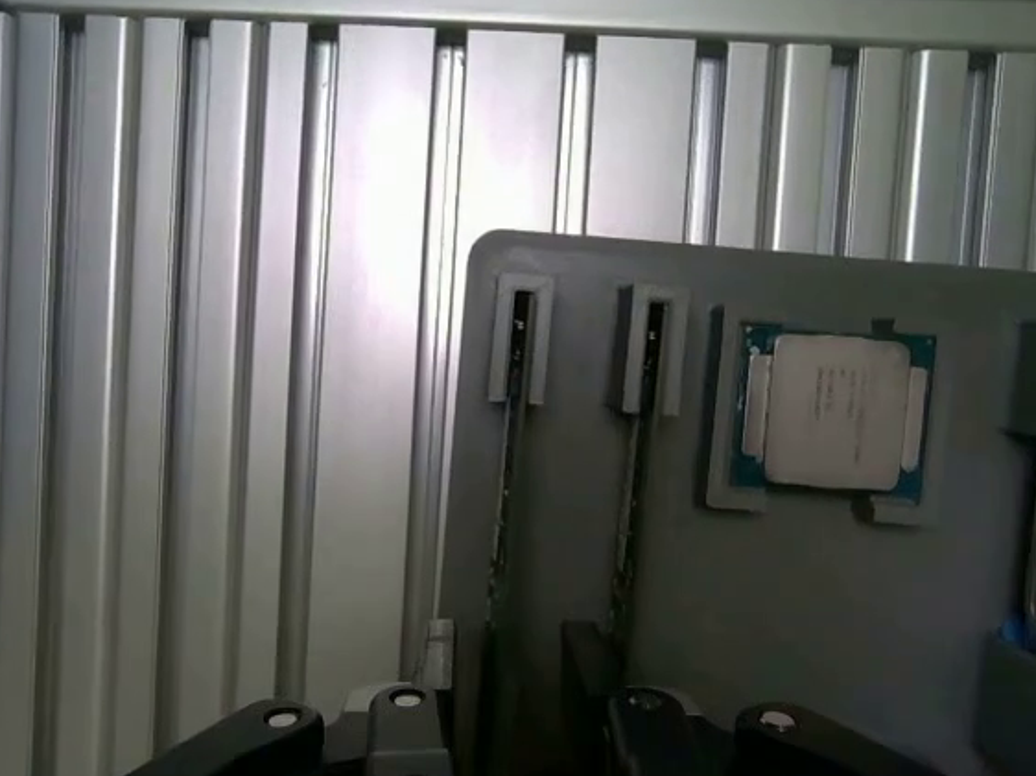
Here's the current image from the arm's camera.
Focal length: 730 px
Set the gripper width for the square silver processor chip at (834, 434): how wide is it?

About 4 cm

